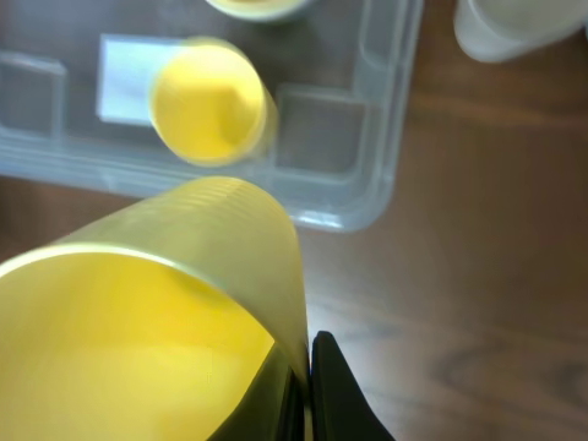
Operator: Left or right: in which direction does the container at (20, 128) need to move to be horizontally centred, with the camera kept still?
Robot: Right.
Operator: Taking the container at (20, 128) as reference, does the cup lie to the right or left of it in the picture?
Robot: Right.
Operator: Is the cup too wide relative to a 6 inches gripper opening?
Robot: No.
